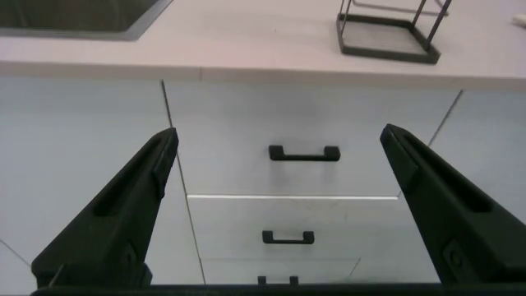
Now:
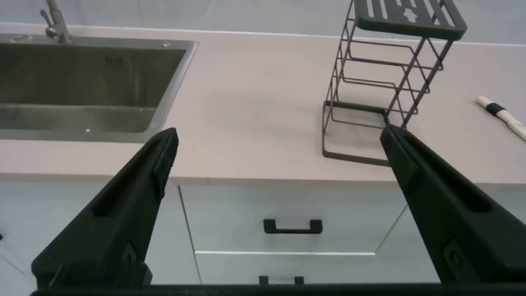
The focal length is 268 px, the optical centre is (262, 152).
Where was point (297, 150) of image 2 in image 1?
[309, 48]
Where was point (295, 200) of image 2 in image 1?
[308, 109]
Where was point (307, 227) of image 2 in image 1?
[321, 153]
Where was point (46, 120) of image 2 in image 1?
hidden
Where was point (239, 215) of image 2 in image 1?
[240, 135]
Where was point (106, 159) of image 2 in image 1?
[74, 50]
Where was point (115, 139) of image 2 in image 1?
[88, 36]
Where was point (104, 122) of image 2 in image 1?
hidden
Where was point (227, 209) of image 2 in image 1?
[225, 123]
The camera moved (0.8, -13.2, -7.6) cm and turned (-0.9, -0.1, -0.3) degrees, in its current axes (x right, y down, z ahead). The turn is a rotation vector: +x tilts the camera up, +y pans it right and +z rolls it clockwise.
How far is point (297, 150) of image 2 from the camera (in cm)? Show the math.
Match in image 1: (309, 48)
Lens distortion: small
With the camera's turn undone = (309, 48) rotated by (0.9, 0.1, 0.3) degrees = (310, 43)
Parallax in y = 43 − 150 = -107 px
Pixels from centre = 43 − 152 = -109 px
Depth = (focal length × move down − pixels from centre × move ahead) / parallax = (268 × (-13.2) − (-109) × (-7.6)) / (-107) = (-3537.6 − 828.4) / (-107) = -4366 / (-107) = 40.8 cm
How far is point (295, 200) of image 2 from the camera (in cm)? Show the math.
Match in image 1: (308, 109)
Lens distortion: small
With the camera's turn undone = (308, 109) rotated by (0.9, 0.1, 0.3) degrees = (309, 105)
Parallax in y = 105 − 200 = -95 px
Pixels from centre = 105 − 152 = -47 px
Depth = (focal length × move down − pixels from centre × move ahead) / parallax = (268 × (-13.2) − (-47) × (-7.6)) / (-95) = (-3537.6 − 357.2) / (-95) = -3894.8 / (-95) = 41.0 cm
